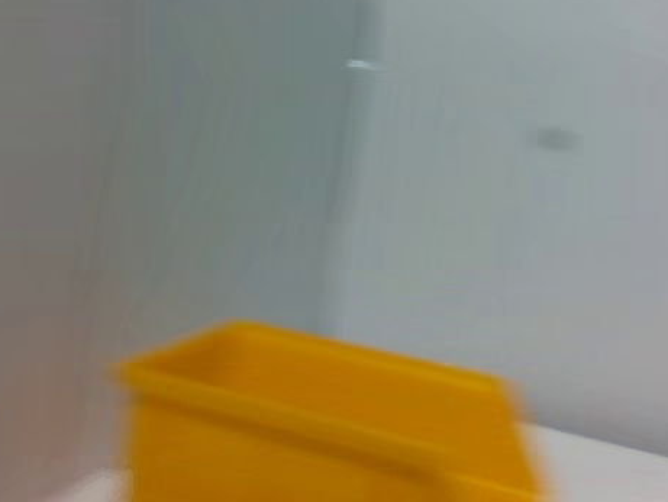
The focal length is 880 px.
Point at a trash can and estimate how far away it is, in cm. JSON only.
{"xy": [318, 422], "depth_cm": 43.3}
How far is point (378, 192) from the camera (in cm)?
92.1
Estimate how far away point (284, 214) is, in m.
0.82
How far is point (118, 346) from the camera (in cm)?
62.3
